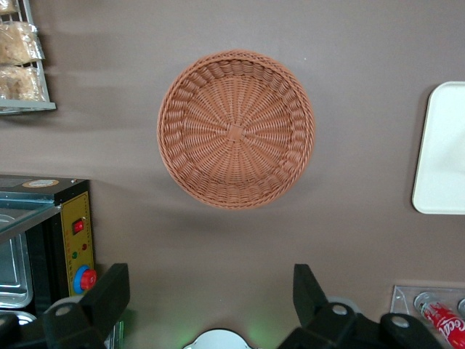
> How far would the fingers have to move in a straight line to touch the basket at pixel (237, 131)?
[A] 43 centimeters
[B] 25 centimeters
[A] 43 centimeters
